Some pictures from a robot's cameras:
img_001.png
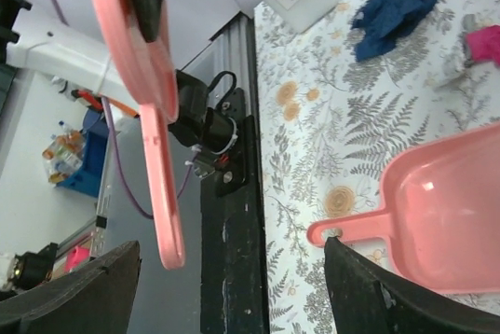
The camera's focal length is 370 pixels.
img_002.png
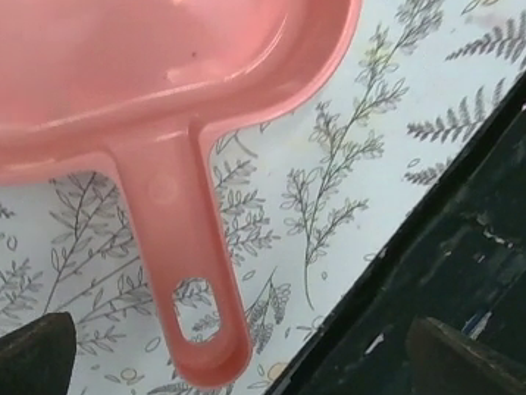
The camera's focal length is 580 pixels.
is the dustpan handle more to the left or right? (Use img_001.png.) right
